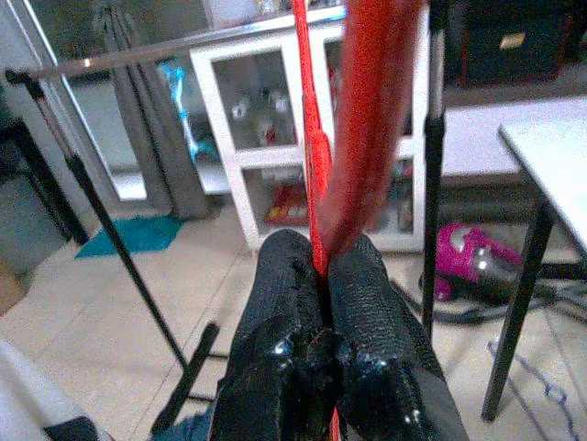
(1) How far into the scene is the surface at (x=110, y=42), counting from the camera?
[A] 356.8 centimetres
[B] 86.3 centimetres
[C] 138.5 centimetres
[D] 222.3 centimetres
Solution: [C] 138.5 centimetres
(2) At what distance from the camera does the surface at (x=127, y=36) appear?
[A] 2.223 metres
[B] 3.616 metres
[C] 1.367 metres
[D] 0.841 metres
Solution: [C] 1.367 metres
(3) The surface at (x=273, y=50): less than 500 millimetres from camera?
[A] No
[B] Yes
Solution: [A] No
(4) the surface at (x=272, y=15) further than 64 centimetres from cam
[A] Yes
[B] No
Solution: [A] Yes
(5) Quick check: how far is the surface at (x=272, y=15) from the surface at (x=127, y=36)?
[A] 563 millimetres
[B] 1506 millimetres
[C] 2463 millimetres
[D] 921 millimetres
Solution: [A] 563 millimetres
